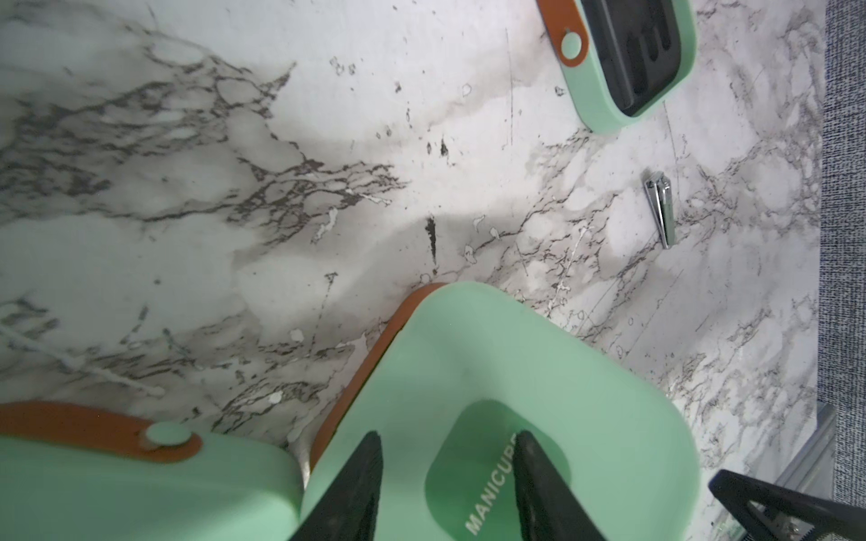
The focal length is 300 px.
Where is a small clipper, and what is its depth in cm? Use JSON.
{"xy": [656, 186], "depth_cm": 20.7}
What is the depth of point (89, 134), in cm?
8.8
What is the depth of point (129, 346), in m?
0.095
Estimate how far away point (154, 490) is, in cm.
8.2
